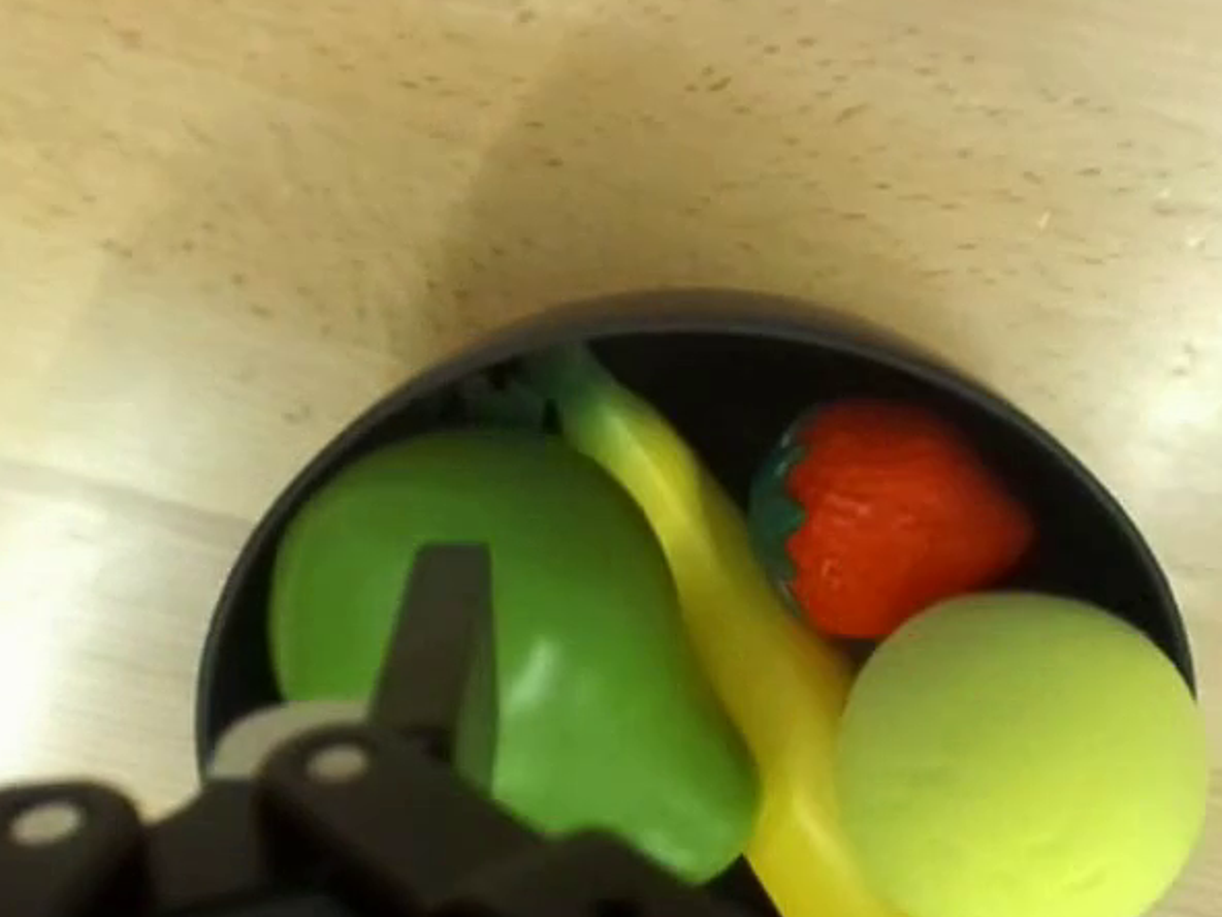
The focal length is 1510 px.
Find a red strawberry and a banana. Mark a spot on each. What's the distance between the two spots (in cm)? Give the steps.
Red strawberry: pixel (892, 527), depth ≈ 28.8 cm
Banana: pixel (773, 668), depth ≈ 28.8 cm
Difference across the image ≈ 3.5 cm
Depth difference = 28.8 − 28.8 = 0.0 cm
Total distance = √(difference across the image² + depth difference²) = √(3.5² + 0.0²) = 3.5 cm
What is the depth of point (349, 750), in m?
0.111
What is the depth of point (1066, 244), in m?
0.299
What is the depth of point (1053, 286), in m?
0.303
